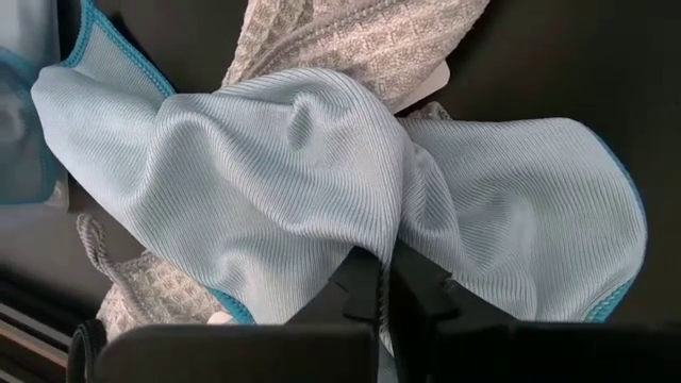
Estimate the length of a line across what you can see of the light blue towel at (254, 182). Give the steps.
True span: about 22.6 cm
Edges: (45, 131), (634, 275)
Span in the image = sqrt((634 - 45)^2 + (275 - 131)^2) = 606 px
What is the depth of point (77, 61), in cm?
17.4
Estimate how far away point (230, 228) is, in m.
0.13
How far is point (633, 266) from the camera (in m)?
0.12
